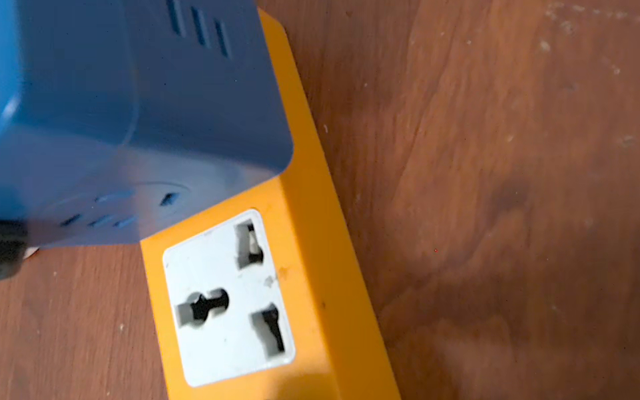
Which sits in front relative to the camera, the surface at (484, 53) or the surface at (302, 7)?
=> surface at (484, 53)
Tell me the distance between the surface at (218, 201) and the surface at (310, 17). In cm, please. Digits only.
=> 6.5
Tell me the distance from the viewpoint to the surface at (474, 333). In cm, please. Digits only.
=> 11.0
Tell me how far into the scene the surface at (218, 201) sits, measured from the camera. In cm, please. Digits only.
=> 10.3
What's the depth of the surface at (427, 383) in this frame (cm)? Digits only.
=> 11.4
Which is nearer to us in this shot, the surface at (550, 395) or the surface at (310, 17)?
=> surface at (550, 395)
